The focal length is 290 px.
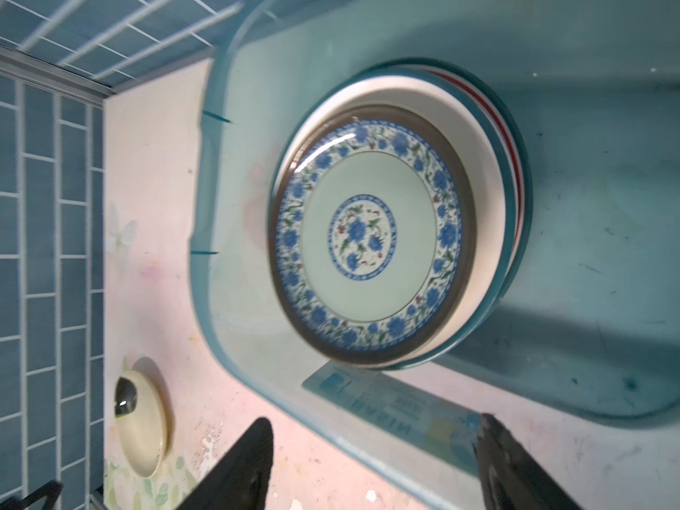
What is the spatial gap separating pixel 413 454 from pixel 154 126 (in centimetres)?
51.3

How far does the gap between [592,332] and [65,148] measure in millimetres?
766

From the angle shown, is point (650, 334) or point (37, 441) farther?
point (37, 441)

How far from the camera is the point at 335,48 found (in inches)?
10.58

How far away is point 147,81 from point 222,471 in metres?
0.561

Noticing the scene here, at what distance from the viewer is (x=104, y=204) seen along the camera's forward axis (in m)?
0.553

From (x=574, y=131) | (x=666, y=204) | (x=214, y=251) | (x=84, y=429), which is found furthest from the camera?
(x=84, y=429)

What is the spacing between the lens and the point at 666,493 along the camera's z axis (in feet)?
0.458

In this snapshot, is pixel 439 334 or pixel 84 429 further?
pixel 84 429

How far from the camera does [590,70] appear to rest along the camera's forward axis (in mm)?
161

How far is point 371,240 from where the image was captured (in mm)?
194

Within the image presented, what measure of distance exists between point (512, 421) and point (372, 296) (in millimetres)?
126

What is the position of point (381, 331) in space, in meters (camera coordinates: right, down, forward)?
(0.028, 0.047, 0.186)

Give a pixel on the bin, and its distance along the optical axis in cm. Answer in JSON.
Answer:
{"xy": [617, 221], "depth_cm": 15.3}

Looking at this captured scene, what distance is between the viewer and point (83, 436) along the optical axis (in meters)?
0.599

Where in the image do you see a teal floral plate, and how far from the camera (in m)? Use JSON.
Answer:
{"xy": [370, 233], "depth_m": 0.195}

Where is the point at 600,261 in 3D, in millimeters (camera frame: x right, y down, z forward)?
(155, 3, 157)

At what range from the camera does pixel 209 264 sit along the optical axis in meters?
0.248

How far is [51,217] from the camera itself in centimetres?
54.2
